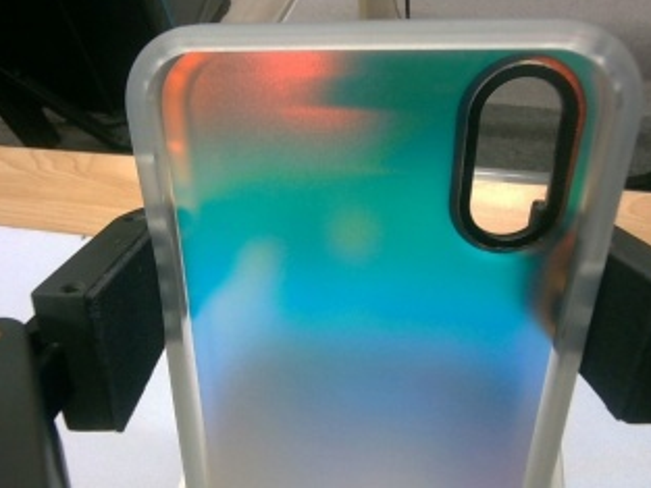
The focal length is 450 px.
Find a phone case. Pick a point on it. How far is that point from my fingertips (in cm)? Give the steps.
Where the fingertips would meet: pixel (354, 273), depth ≈ 11.2 cm
Phone case: pixel (379, 281), depth ≈ 8.5 cm
Ahead = object depth - fingertip depth = 8.5 - 11.2 = -2.7 cm
Right of the fingertips ≈ 0.3 cm
Down from the fingertips ≈ 0.0 cm
Total distance = √(ahead² + right² + down²) = √((-2.7)² + 0.3² + 0.0²) = 2.7 cm
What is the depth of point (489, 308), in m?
0.086
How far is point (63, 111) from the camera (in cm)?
136.3
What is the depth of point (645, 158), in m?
1.308
